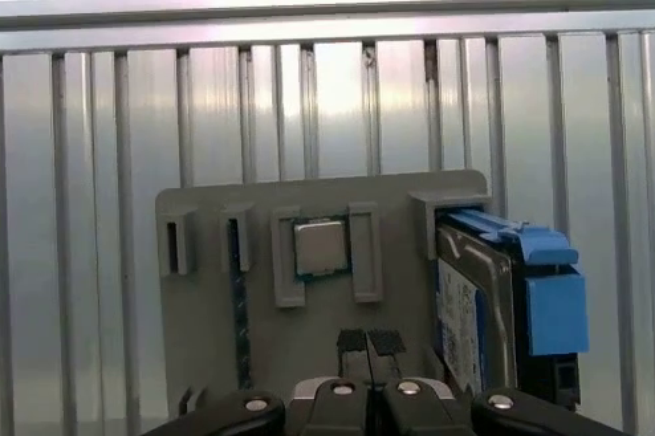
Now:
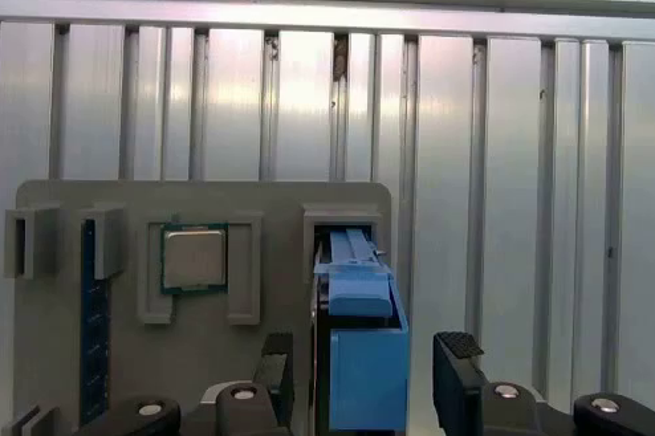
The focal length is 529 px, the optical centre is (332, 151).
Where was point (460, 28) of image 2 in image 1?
[534, 28]
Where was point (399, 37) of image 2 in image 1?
[481, 40]
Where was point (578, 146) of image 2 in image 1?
[644, 123]
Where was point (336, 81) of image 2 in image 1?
[427, 83]
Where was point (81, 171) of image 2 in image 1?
[209, 178]
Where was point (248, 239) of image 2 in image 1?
[369, 226]
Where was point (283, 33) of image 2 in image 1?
[379, 44]
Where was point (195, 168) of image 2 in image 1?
[310, 168]
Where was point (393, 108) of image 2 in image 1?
[480, 102]
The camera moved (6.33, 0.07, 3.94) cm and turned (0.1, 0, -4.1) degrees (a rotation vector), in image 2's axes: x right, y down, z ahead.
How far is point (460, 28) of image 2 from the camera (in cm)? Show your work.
In image 1: (534, 28)
Lens distortion: small
Corrected for the turn = (534, 28) rotated by (-0.1, 0, 4.1) degrees = (542, 44)
Parallax in x = 542 − 460 = 82 px
Pixels from centre = 542 − 332 = 210 px
Depth = (focal length × move right − pixels from centre × move ahead) / parallax = (529 × 6.33 − 210 × 3.94) / 82 = (3348.57 − 827.4) / 82 = 2521.17 / 82 = 30.7 cm
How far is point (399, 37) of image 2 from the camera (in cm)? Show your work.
In image 1: (481, 40)
Lens distortion: small
Corrected for the turn = (481, 40) rotated by (-0.1, 0, 4.1) degrees = (488, 52)
Parallax in x = 488 − 399 = 89 px
Pixels from centre = 488 − 332 = 156 px
Depth = (focal length × move right − pixels from centre × move ahead) / parallax = (529 × 6.33 − 156 × 3.94) / 89 = (3348.57 − 614.64) / 89 = 2733.93 / 89 = 30.7 cm
